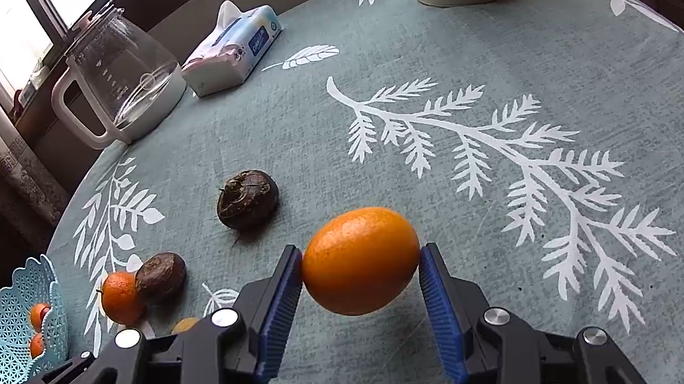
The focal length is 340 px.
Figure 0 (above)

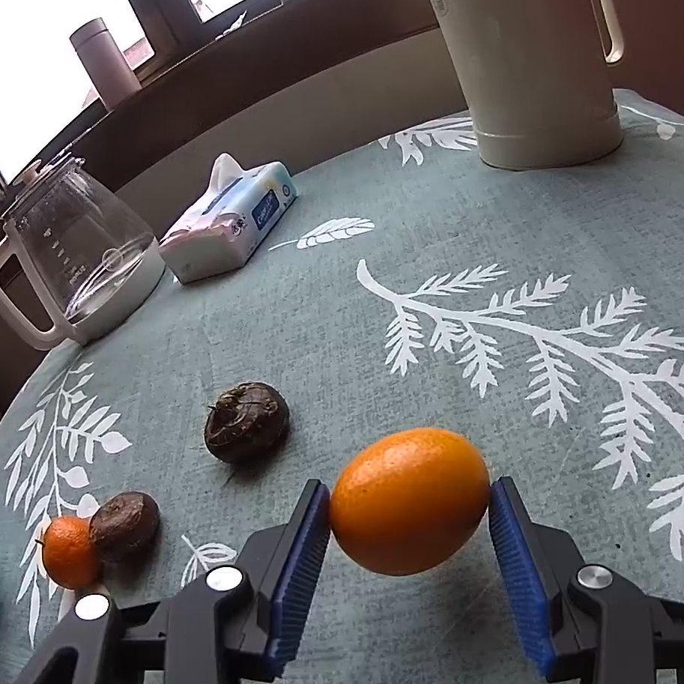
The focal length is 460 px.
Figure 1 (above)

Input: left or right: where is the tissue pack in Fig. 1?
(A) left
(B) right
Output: (A) left
